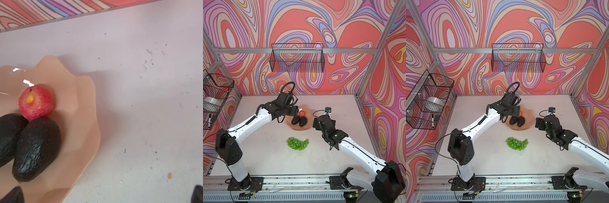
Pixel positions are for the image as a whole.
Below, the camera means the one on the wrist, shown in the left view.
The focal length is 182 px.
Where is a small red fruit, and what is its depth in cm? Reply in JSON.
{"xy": [37, 102], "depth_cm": 30.9}
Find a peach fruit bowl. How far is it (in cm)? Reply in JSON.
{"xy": [80, 104], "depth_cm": 32.1}
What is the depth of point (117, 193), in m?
0.263
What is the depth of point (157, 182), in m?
0.261
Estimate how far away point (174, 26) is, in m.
0.410
